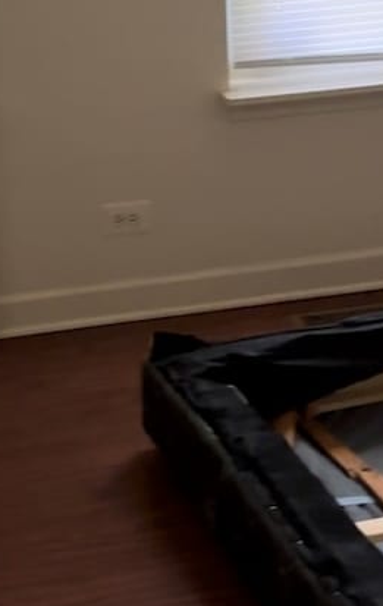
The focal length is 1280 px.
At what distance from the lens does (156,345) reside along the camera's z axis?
2.89 meters

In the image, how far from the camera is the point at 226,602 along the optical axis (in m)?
2.38

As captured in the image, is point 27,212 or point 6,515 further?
point 27,212

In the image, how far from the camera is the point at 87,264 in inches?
141

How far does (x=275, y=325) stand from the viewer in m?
3.58

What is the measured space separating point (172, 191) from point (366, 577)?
1751mm

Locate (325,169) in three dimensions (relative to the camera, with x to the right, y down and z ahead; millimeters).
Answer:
(386, -387, 3688)

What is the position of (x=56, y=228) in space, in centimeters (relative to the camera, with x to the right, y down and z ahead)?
(-38, -21, 354)

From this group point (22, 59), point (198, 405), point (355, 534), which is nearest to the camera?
point (355, 534)

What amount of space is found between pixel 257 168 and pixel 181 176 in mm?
226

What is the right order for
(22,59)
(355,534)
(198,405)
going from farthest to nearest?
1. (22,59)
2. (198,405)
3. (355,534)

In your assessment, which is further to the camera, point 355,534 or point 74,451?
point 74,451

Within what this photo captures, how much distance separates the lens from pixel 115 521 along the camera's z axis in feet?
8.68

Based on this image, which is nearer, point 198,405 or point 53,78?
point 198,405

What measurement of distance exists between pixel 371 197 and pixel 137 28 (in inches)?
34.3

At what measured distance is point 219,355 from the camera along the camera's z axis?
9.21ft

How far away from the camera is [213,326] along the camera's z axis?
3.58 m

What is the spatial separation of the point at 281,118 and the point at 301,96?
0.29 ft

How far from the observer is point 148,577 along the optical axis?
2.46m

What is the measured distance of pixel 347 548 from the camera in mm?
2118

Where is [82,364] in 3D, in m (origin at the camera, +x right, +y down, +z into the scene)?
(-0.29, 0.16, 3.38)

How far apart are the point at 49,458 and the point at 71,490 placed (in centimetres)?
16

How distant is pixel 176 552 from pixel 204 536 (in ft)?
0.25
